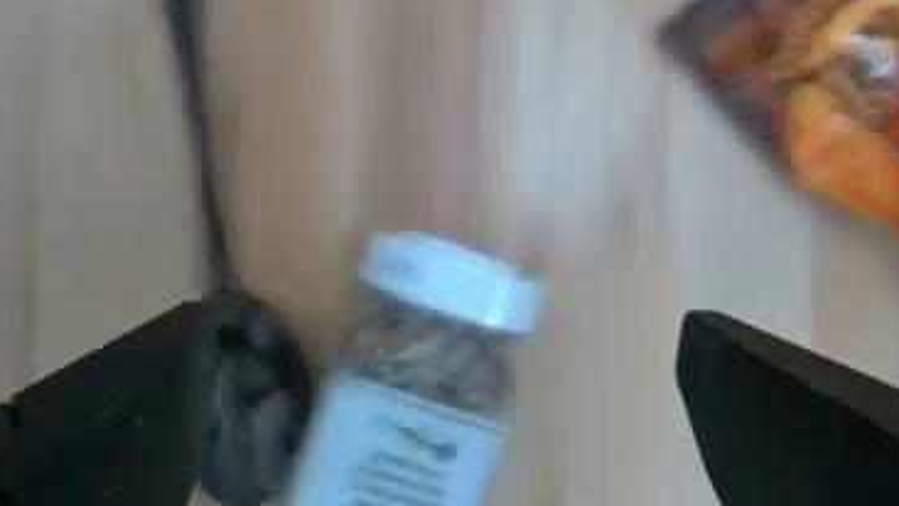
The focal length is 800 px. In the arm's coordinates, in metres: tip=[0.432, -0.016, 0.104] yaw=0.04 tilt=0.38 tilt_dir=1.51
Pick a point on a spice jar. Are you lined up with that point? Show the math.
Spice jar: at (389, 435)
Where the gripper would land: (415, 296)
Gap right in the image ≈ -0.006 m
Gap up in the image ≈ -0.032 m
Image right, in the arm's axes = (cos(yaw), sin(yaw)) = (cos(0.04), sin(0.04)) = (0.999, 0.040)
Image up, in the arm's axes = (-sin(yaw), cos(yaw)) = (-0.040, 0.999)
Move = gap right · image right + gap up · image up = -0.006 · (0.999, 0.040) + (-0.032) · (-0.040, 0.999) = (-0.005, -0.032) m
Target = tip + move = (0.432, -0.016) + (-0.005, -0.032) = (0.427, -0.048) m
Length of the move = √((-0.005)² + (-0.032)²) = 0.032 m
Lined up (within 0.02 m)? 0.032 ≥ 0.02, so no
